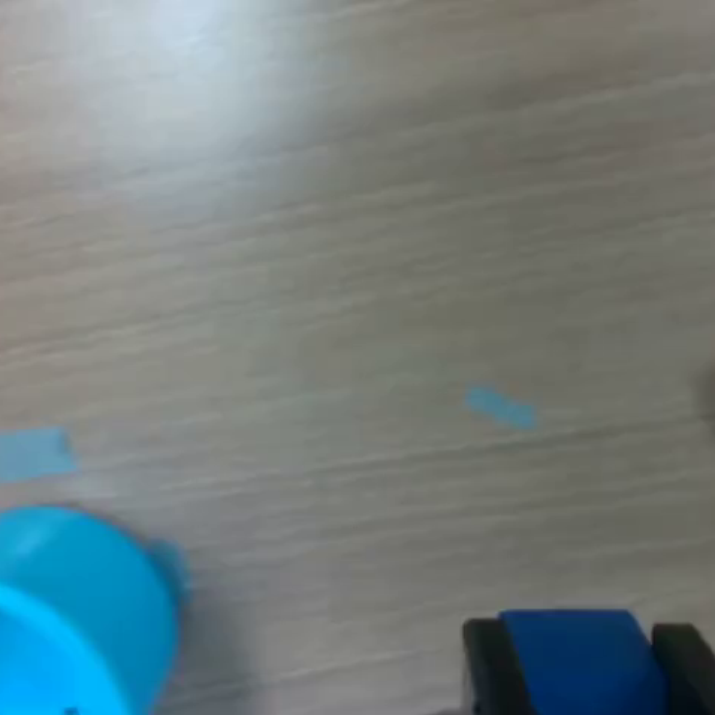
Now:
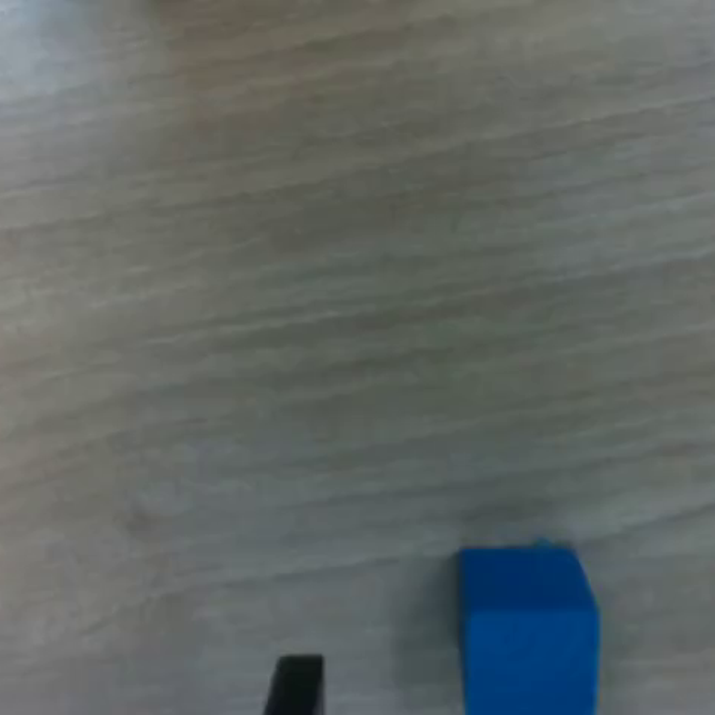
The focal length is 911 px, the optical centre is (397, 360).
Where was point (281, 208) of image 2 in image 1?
out of view
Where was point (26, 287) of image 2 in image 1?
[686, 580]
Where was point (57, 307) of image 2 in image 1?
[704, 591]
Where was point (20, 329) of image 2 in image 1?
[679, 604]
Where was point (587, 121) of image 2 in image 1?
out of view
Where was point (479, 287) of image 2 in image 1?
out of view
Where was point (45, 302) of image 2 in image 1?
[697, 589]
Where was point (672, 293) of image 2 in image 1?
out of view
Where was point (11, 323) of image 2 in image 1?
[674, 600]
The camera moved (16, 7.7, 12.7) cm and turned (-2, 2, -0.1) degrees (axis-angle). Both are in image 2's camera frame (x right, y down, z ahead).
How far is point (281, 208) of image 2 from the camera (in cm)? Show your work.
In image 1: out of view, so can't triangulate
Depth by eye ≈ 18.2 cm
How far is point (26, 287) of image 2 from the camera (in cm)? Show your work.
In image 1: (686, 580)
Lens distortion: small
Without the rotation = (686, 580) rotated by (2, -2, 0.1) degrees = (649, 545)
Disparity in x = 649 - 26 = 623 px
Pixels from centre = 649 - 397 = 252 px
Depth = (focal length · move right - pixels from centre · move ahead) / disparity = (911 · 16 - 252 · 12.7) / 623 = (14576 - 3200.4) / 623 = 11375.6 / 623 = 18.3 cm
